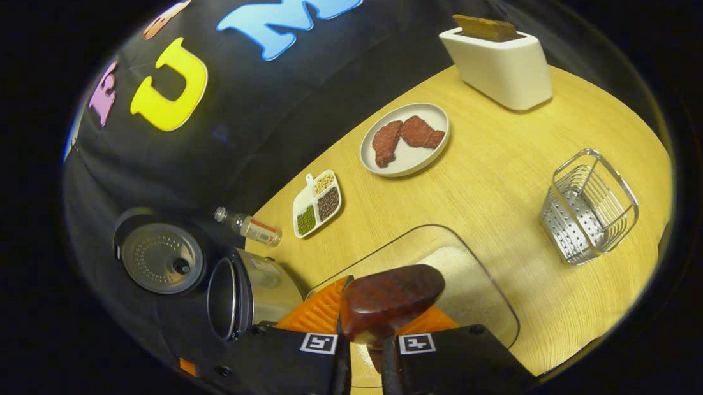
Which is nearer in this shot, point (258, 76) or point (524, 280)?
point (524, 280)

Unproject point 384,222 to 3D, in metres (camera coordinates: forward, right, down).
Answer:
(0.340, 0.056, 0.047)

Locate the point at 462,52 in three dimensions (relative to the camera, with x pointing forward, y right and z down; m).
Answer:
(0.239, 0.197, -0.305)

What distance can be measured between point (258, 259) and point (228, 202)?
0.483m

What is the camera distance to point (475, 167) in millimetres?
272

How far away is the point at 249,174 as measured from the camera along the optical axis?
63.6 cm

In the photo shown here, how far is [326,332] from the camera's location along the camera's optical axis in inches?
2.93

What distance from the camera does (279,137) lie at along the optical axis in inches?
22.64

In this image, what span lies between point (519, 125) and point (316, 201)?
46.0 centimetres

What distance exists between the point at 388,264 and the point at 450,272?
0.326ft

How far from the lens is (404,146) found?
38.8 cm

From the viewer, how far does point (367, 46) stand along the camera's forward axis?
1.378 feet

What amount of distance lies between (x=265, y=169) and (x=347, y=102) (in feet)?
1.176

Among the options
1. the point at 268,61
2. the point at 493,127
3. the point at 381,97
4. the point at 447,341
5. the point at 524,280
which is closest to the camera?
the point at 447,341

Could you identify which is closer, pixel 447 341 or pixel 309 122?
pixel 447 341

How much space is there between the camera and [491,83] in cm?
23.9

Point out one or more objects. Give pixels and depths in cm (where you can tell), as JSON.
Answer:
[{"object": "divided dish", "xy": [317, 202], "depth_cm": 47.1}, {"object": "toaster", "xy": [499, 62], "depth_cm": 16.9}, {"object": "wooden spoon", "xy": [390, 301]}, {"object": "small bottle", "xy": [249, 227], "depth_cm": 47.3}, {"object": "wire chopstick holder", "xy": [588, 215]}, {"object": "plate", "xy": [405, 140], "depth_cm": 38.5}]

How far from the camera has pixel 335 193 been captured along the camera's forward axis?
0.444 metres
